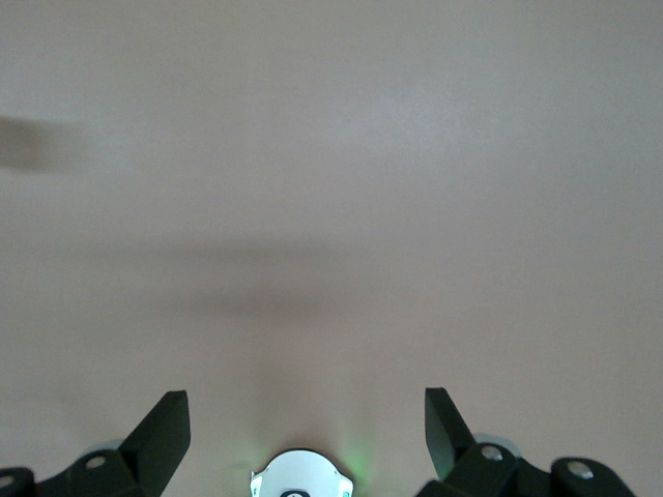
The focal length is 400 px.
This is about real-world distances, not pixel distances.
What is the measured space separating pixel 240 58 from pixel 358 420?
63.7cm

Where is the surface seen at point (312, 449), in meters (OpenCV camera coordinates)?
(-0.039, 0.367, 0.732)

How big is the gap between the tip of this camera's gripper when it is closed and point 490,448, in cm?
7.9

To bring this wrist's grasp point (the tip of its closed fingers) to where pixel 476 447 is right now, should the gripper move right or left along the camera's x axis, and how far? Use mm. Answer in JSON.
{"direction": "right", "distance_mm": 49}

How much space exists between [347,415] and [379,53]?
60.7 cm

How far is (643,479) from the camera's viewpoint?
2.381 ft

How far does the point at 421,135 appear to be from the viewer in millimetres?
621

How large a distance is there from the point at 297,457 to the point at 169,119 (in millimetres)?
615

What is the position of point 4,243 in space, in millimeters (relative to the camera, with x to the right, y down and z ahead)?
(-557, -11, 672)

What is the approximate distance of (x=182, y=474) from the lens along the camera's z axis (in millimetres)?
751

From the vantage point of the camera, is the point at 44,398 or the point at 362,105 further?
the point at 44,398

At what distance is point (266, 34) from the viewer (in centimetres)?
59.9

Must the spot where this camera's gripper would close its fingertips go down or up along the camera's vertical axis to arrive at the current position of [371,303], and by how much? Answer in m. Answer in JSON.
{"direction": "down", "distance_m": 0.031}

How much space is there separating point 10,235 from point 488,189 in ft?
2.602

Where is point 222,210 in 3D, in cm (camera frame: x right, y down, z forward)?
(-18.1, -6.4, 65.2)

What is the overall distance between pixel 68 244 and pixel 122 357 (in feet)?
0.708

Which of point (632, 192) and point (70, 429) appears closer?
point (632, 192)

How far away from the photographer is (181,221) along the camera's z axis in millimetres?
657

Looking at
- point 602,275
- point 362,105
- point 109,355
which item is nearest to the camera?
point 362,105

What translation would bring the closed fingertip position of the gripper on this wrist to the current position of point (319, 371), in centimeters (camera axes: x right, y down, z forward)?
(-1.4, 15.2, 53.8)

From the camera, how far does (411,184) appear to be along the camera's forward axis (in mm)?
636

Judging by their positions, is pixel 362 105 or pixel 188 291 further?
pixel 188 291

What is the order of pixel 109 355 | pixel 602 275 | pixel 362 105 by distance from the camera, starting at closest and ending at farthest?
pixel 362 105, pixel 602 275, pixel 109 355

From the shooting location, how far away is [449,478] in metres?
0.097

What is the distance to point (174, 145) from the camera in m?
0.634

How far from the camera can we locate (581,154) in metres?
0.620

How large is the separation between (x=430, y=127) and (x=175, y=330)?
543mm
